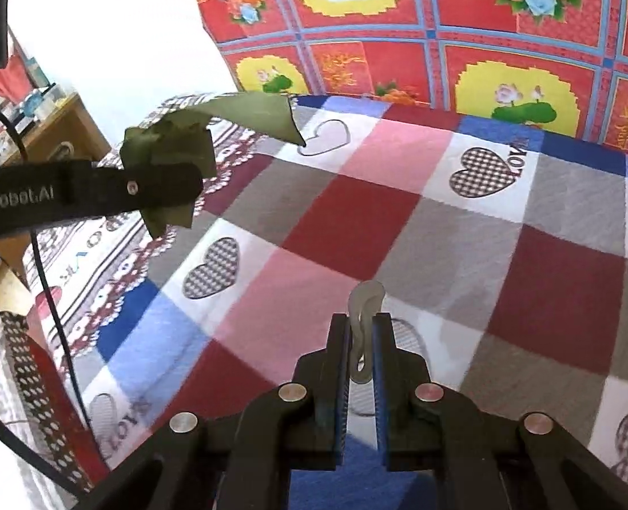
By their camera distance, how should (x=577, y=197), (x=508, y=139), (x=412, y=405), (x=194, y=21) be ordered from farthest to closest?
(x=194, y=21)
(x=508, y=139)
(x=577, y=197)
(x=412, y=405)

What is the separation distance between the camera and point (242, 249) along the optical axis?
0.859 ft

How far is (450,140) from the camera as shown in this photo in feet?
0.857

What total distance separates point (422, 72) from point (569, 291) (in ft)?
0.747

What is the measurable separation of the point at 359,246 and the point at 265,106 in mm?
116

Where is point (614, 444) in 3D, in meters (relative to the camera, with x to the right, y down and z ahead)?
(0.136, 0.095, 0.102)

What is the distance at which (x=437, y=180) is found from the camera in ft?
0.787

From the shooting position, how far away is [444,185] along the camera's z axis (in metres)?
0.235

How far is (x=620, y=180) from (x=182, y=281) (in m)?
0.343

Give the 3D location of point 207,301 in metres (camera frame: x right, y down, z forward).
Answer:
(-0.076, 0.033, 0.243)

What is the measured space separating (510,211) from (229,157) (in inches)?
10.67

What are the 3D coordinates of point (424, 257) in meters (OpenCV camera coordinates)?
(0.067, 0.002, 0.207)

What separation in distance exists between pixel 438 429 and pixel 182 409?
0.177 metres

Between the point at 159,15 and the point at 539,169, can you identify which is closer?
the point at 539,169

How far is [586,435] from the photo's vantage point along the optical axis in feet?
0.369

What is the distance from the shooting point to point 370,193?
25.4 centimetres

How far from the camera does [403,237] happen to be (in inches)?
8.69

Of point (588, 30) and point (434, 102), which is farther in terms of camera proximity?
point (434, 102)

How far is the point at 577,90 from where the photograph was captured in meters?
0.193

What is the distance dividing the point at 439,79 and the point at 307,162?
0.141 meters

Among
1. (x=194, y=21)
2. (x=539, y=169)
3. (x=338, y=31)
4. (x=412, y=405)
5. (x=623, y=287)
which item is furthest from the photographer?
(x=194, y=21)

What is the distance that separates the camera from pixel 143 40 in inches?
19.01

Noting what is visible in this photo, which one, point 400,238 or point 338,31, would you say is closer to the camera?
point 400,238
